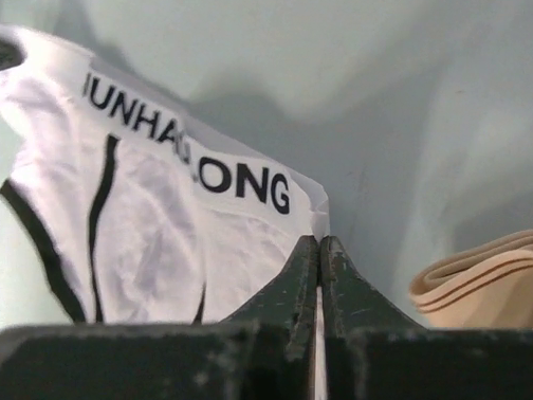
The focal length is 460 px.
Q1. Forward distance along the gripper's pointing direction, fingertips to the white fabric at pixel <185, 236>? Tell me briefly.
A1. 67 mm or so.

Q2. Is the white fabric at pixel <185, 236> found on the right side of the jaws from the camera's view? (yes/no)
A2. no

